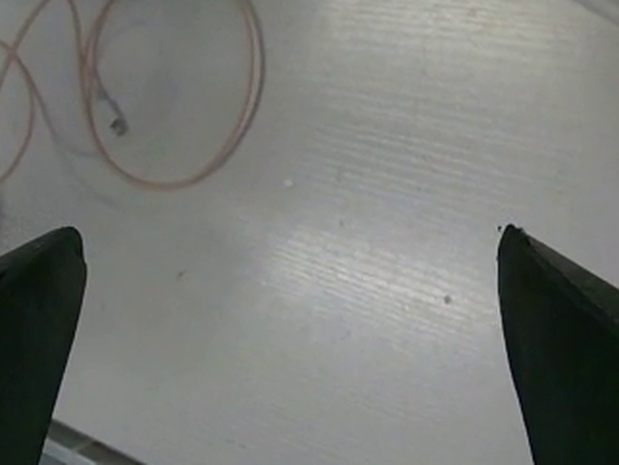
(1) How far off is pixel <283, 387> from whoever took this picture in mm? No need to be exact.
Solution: 382 mm
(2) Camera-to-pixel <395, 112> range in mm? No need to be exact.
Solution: 339 mm
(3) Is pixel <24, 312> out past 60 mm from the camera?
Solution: Yes
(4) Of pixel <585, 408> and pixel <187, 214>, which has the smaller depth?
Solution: Pixel <585, 408>
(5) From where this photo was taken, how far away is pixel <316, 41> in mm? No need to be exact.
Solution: 354 mm
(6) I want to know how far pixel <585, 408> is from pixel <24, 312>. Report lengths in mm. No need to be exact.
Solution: 84 mm
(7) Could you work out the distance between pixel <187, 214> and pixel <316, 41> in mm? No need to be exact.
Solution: 116 mm
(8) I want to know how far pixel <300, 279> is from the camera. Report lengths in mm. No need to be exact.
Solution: 372 mm
